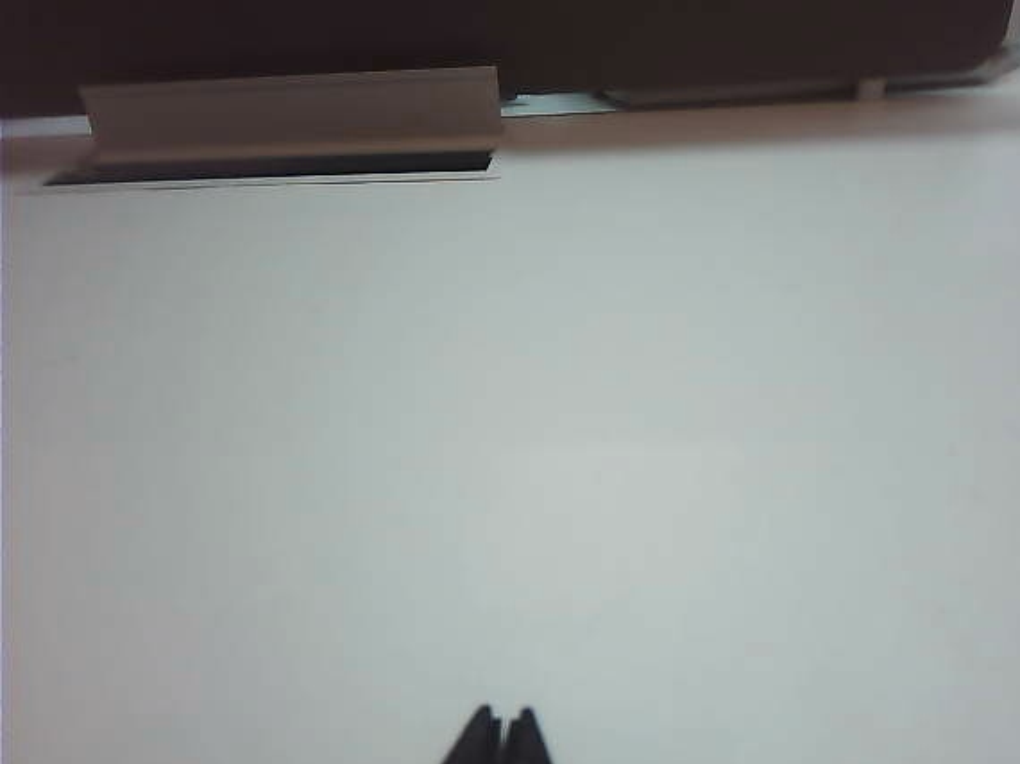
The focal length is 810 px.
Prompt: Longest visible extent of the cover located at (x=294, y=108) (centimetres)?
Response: approx. 37.4 centimetres

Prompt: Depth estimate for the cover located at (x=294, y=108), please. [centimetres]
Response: approx. 70.6 centimetres

